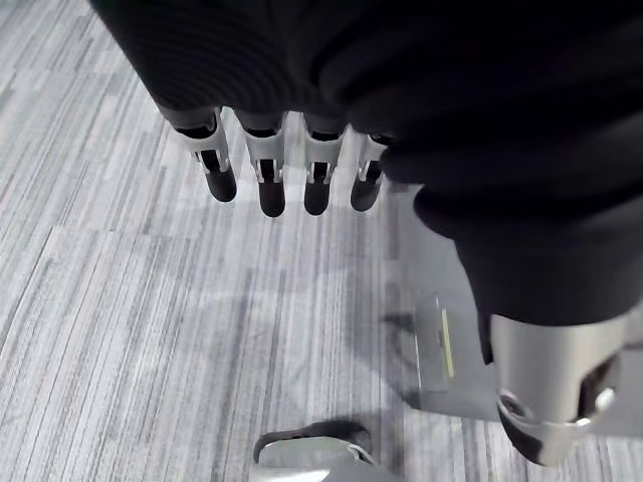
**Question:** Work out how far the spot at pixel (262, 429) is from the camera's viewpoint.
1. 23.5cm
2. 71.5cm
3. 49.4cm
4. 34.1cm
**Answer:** 3

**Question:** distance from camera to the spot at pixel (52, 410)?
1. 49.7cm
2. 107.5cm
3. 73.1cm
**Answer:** 1

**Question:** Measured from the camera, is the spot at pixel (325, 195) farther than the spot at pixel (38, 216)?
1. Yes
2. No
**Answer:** 2

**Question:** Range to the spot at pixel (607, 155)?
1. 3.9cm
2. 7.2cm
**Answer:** 1

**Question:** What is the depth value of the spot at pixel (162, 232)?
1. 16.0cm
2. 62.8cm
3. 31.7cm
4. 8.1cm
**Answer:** 2

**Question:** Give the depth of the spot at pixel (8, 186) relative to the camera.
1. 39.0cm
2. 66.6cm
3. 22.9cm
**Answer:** 2

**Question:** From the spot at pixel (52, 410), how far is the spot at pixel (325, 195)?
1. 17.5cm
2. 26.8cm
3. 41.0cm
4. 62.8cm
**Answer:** 4

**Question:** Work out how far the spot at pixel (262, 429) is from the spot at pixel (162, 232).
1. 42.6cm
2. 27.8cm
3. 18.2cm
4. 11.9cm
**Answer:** 1

